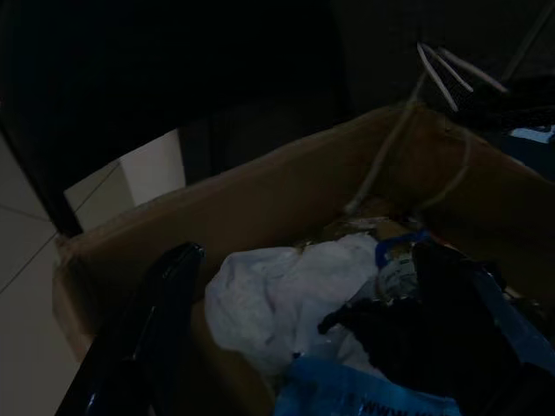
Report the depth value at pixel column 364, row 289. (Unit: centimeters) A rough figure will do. roughly 37 centimeters
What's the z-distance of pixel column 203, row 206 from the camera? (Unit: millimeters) roughly 344 millimeters
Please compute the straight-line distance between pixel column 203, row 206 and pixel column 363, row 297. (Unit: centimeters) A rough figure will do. roughly 19 centimeters
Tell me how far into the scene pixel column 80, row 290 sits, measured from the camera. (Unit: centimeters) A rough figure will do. roughly 27 centimeters
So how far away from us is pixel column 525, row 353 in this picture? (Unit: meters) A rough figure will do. roughly 0.06 meters
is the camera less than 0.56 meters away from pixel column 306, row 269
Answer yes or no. yes
